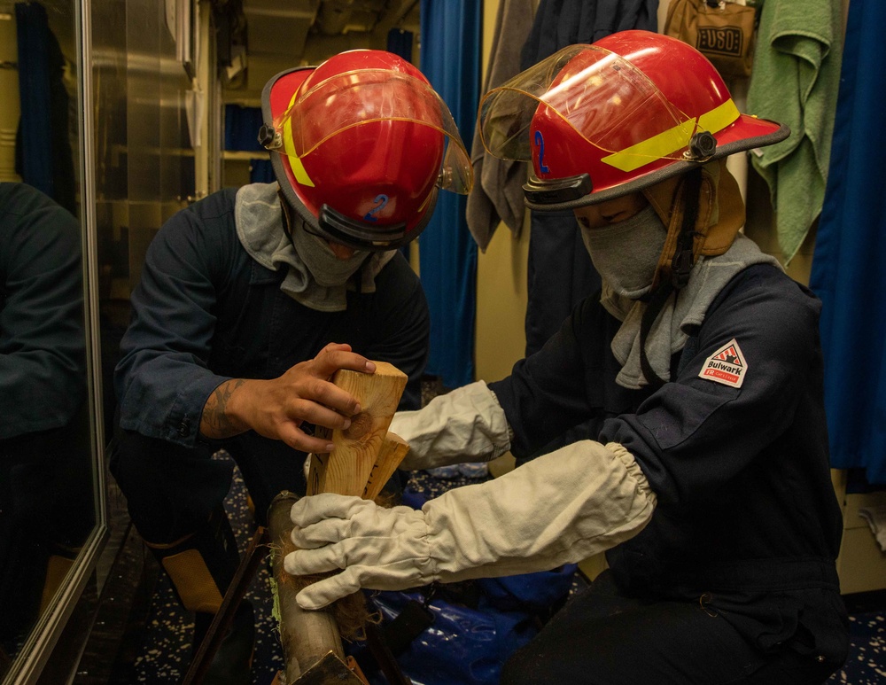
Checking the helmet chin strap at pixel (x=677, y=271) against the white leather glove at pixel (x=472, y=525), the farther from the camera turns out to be the helmet chin strap.
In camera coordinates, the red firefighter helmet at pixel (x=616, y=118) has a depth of 1.11 m.
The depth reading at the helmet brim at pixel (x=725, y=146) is 1.11 m.
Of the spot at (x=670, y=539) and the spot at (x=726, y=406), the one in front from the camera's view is the spot at (x=726, y=406).
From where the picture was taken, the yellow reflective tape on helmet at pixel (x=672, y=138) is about 1.11 m away.
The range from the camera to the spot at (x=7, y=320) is 1.12 m.
